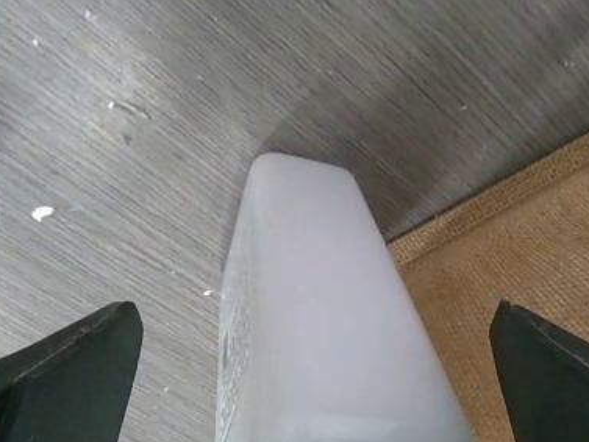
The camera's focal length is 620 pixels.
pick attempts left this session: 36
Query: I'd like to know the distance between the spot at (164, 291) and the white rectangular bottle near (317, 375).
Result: 17.0 centimetres
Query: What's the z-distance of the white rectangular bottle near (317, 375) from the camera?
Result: 13.0 centimetres
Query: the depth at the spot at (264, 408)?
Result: 12.5 centimetres
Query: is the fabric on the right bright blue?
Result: no, the fabric there is brown.
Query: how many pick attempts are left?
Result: 36 attempts
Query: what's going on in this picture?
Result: a whitish, translucent, tapered object sits between two dark gripper fingers over a grey streaked surface, with some brown fabric off to the right.
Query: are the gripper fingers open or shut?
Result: open, spread apart
